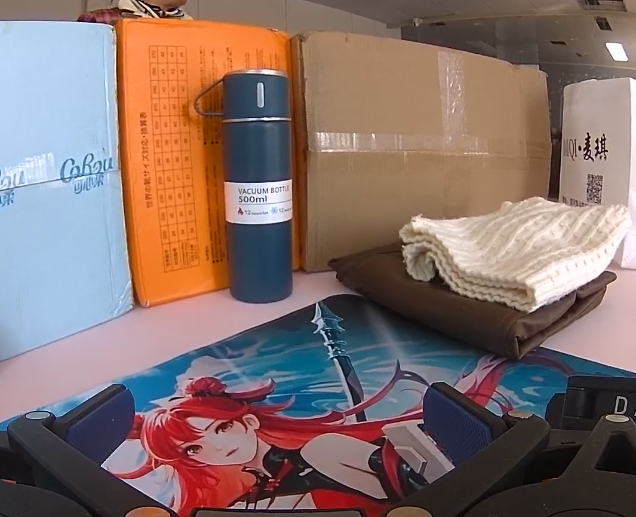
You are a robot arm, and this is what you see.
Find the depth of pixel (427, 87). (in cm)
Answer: 52.2 centimeters
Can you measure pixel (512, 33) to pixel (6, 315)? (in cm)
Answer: 619.5 centimeters
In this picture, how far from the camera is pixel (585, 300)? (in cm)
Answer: 37.2 centimeters
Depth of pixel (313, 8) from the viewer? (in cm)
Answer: 473.1 centimeters
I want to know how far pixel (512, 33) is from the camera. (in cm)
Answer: 492.1 centimeters
